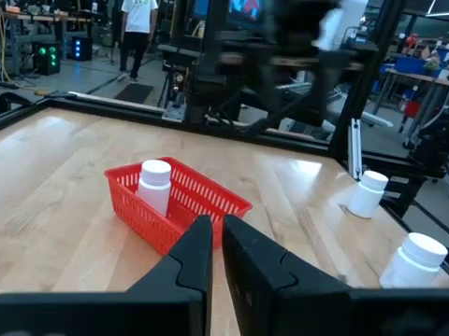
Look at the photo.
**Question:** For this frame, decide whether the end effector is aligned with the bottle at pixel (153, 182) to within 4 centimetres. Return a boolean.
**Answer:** false

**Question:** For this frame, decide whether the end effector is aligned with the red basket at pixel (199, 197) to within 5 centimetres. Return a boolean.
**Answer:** false

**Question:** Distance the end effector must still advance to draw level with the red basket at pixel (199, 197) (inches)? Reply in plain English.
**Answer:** For the fingertips to be even with the red basket at pixel (199, 197), the arm must advance 11.0 inches.

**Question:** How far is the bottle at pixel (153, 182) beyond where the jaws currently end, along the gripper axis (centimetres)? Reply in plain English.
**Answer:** The along-axis distance from the fingertips to the bottle at pixel (153, 182) works out to 23.5 centimetres.

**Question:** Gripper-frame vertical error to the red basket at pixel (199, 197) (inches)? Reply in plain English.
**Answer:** The up/down offset of the red basket at pixel (199, 197) from the tool axis, in gripper coordinates, is 4.6 inches down.

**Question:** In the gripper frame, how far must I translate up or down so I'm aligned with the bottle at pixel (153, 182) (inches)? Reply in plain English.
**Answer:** In the end effector's frame, the vertical correction needed to align with the bottle at pixel (153, 182) is 3.1 inches down.

